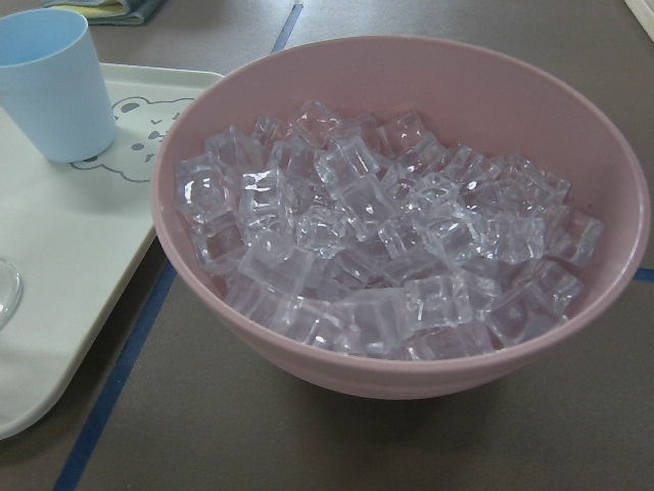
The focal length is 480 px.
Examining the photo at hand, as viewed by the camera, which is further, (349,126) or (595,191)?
(349,126)

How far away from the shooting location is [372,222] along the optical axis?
226mm

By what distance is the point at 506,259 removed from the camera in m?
0.204

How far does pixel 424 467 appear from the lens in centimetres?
21.1

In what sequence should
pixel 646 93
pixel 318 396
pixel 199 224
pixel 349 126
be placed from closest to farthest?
pixel 199 224
pixel 318 396
pixel 349 126
pixel 646 93

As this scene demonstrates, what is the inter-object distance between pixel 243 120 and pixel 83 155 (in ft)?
0.537

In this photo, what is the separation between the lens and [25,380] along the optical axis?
0.793 ft

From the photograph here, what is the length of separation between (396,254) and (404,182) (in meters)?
0.045

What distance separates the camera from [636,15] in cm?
47.2

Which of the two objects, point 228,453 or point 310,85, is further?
point 310,85

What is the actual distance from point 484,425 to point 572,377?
53 millimetres

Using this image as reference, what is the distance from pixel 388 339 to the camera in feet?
0.567

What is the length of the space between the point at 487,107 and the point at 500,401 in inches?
6.10

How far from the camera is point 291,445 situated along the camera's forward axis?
0.718ft

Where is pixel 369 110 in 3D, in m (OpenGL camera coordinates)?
(0.025, 0.081, -0.282)

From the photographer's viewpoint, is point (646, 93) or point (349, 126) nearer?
point (349, 126)

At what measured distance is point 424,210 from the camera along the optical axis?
227mm

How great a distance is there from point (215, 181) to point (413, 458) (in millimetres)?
154

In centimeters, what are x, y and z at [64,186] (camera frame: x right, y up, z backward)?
(-18.5, 4.3, -33.5)

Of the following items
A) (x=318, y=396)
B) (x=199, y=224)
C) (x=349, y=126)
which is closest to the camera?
(x=199, y=224)

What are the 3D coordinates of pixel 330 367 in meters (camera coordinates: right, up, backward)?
(0.001, -0.037, -0.147)

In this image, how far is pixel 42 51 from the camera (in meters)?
0.339

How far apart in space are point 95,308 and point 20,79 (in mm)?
152
